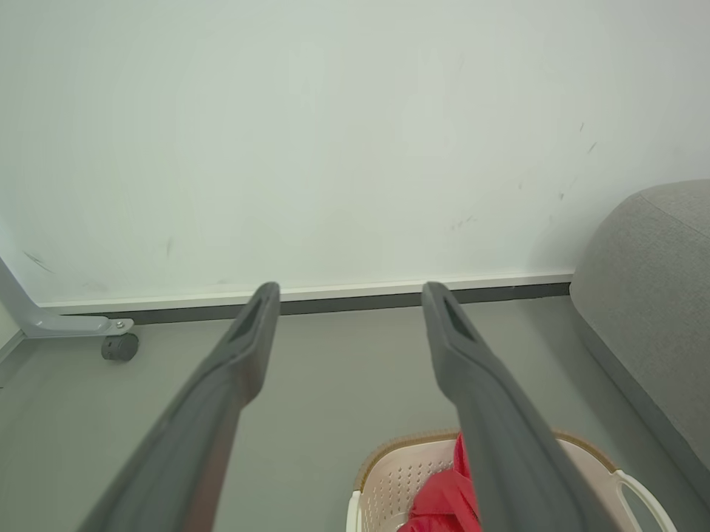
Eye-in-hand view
Can you tell me whether the point at (462, 121) or the point at (506, 239) is closer to the camera? point at (462, 121)
Not the pixel distance, the real one: how far is the point at (34, 110) from the point at (657, 285) (mm)? Digits only. 950
Can you estimate how far the point at (665, 379) is from the point at (541, 56) (mm)? Digits only. 508
